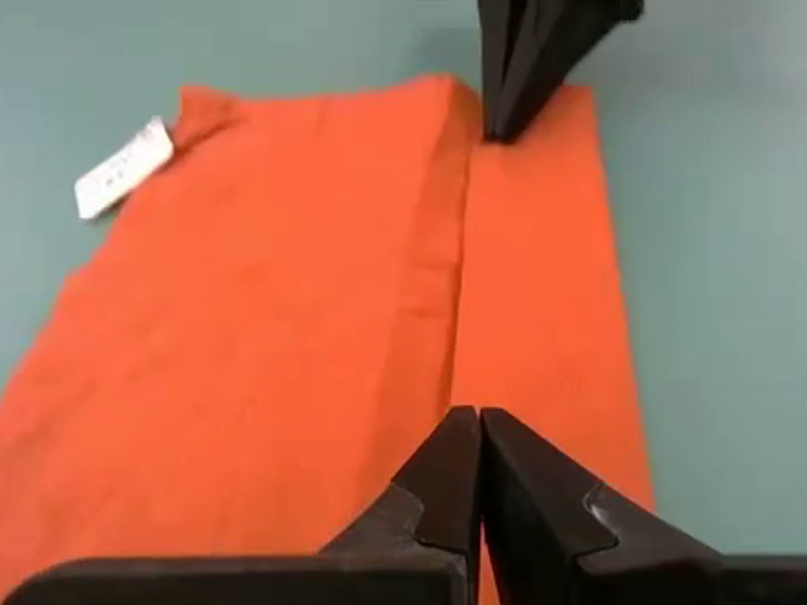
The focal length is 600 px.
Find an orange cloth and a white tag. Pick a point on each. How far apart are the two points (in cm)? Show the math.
Orange cloth: pixel (255, 356), depth ≈ 21.7 cm
White tag: pixel (120, 173), depth ≈ 28.9 cm
Offset in the image plane ≈ 12.3 cm
Depth offset = 28.9 - 21.7 = 7.2 cm
Total distance = √(offset in the image plane² + depth offset²) = √(12.3² + 7.2²) = 14.3 cm
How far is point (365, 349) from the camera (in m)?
0.21
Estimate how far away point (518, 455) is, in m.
0.08
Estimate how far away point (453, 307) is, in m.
0.22
